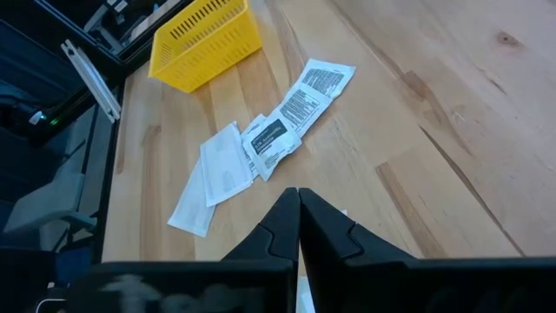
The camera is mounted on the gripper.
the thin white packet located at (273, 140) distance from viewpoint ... 10.6 inches
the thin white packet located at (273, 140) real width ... 1.9 inches
